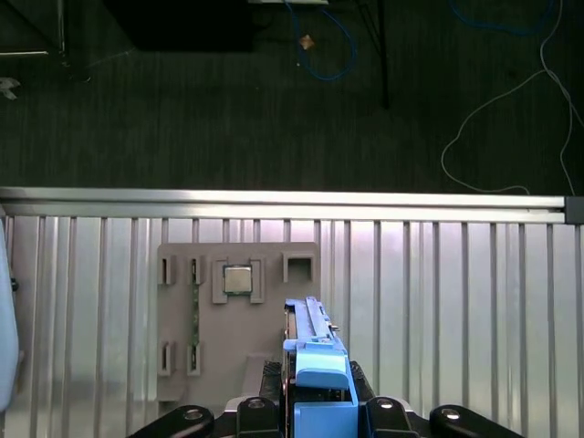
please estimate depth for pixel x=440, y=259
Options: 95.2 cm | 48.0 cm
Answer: 48.0 cm
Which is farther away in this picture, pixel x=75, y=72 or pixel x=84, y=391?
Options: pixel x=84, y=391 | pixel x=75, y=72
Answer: pixel x=75, y=72
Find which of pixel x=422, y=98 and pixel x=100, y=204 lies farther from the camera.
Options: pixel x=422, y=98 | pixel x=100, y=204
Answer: pixel x=422, y=98
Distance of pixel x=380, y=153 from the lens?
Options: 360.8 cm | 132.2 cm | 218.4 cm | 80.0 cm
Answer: 132.2 cm
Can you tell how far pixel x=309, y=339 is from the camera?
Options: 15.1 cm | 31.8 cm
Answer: 15.1 cm
